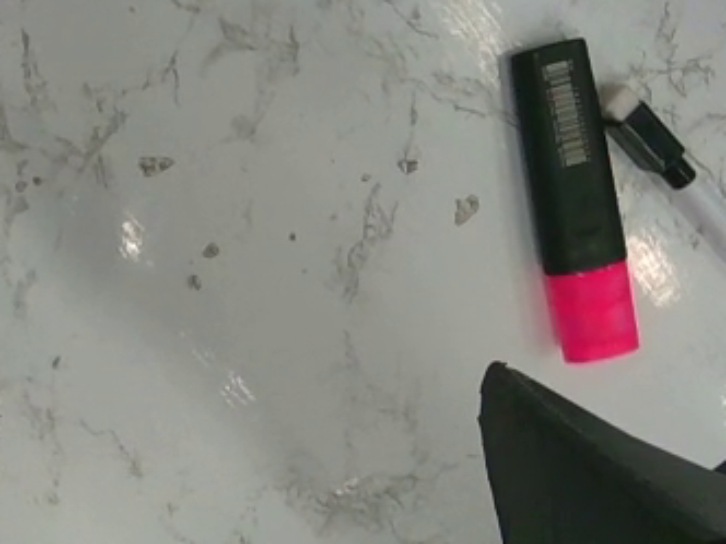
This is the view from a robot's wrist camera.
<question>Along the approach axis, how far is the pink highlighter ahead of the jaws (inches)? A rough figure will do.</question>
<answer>4</answer>
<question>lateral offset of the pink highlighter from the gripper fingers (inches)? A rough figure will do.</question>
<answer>4 right</answer>
